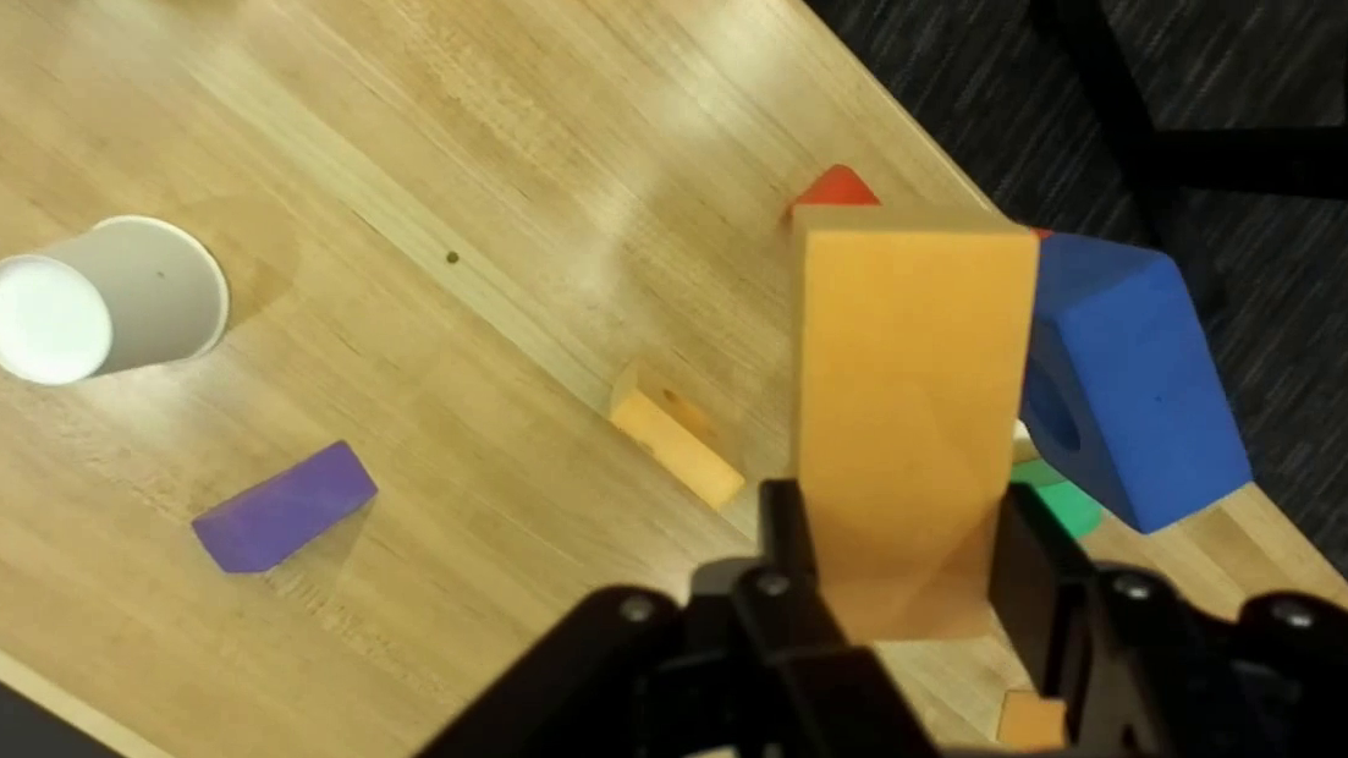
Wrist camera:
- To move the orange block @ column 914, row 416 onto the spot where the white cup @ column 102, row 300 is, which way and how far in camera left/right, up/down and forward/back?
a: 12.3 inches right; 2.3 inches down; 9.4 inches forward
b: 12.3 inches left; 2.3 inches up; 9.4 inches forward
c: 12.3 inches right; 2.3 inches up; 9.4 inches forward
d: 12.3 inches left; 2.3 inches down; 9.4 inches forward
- b: 12.3 inches left; 2.3 inches up; 9.4 inches forward
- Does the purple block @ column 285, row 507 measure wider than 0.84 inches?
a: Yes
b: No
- a: Yes
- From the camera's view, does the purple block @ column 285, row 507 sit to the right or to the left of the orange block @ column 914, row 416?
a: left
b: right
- a: left
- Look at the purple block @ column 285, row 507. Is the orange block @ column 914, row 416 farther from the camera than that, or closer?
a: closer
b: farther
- a: closer
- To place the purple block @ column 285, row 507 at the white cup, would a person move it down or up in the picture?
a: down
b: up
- b: up
